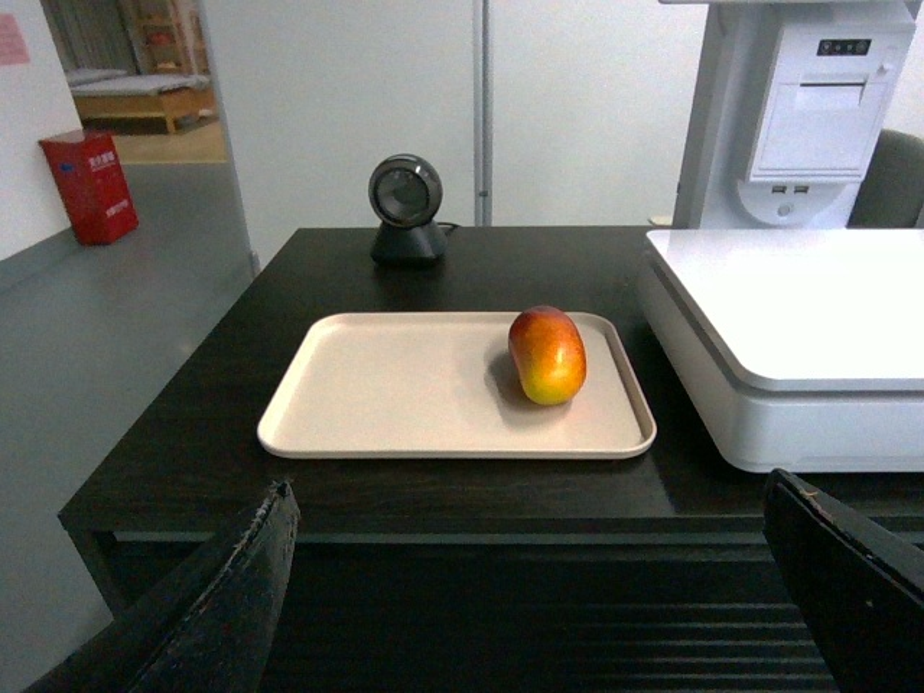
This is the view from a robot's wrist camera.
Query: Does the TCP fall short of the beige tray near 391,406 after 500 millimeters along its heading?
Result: no
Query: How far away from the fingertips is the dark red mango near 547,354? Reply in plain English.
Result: Measured at the fingertips, my distance to the dark red mango near 547,354 is 360 millimeters.
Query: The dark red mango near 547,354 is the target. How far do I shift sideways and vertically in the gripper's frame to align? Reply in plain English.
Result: The in-plane displacement from the gripper axis to the dark red mango near 547,354 amounts to 50 millimeters right and 159 millimeters down.
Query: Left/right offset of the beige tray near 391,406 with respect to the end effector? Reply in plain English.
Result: To line the gripper up with the beige tray near 391,406, it needs to move 76 millimeters left.
